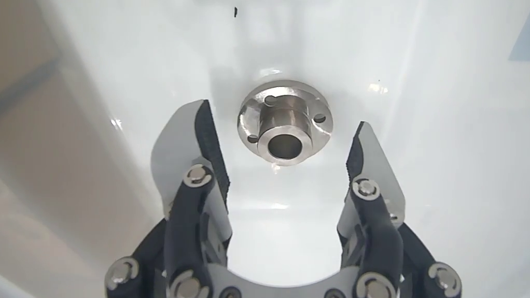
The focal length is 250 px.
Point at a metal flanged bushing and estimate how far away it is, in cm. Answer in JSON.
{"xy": [284, 120], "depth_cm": 12.6}
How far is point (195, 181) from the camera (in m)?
0.086
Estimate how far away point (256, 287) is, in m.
0.060
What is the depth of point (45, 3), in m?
0.107
